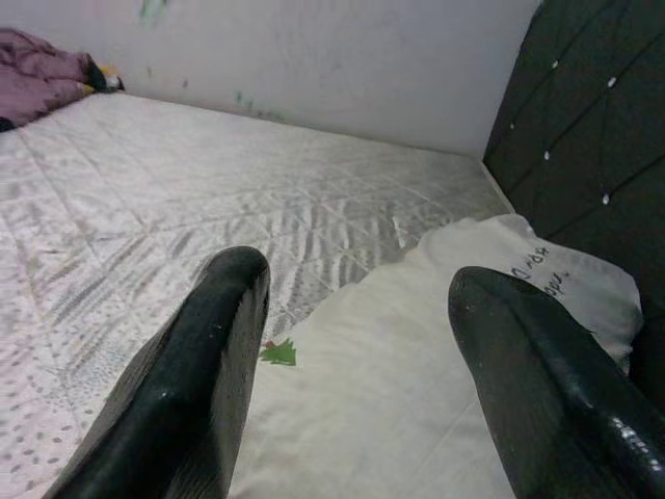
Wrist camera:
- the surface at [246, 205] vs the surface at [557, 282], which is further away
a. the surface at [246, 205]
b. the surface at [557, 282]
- a
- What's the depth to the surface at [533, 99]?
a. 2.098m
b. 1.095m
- b
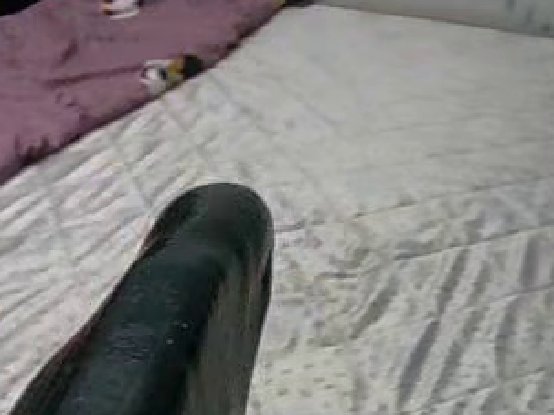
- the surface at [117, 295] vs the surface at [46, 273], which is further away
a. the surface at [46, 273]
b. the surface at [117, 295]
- a
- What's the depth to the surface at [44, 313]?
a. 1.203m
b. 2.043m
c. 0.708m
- c
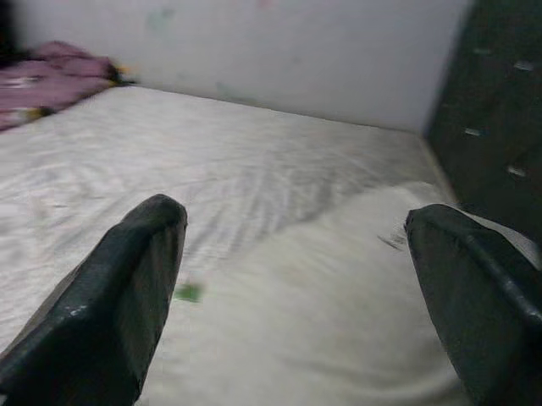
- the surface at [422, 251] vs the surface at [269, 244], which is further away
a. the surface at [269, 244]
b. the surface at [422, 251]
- a
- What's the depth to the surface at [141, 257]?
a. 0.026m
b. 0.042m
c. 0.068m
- c
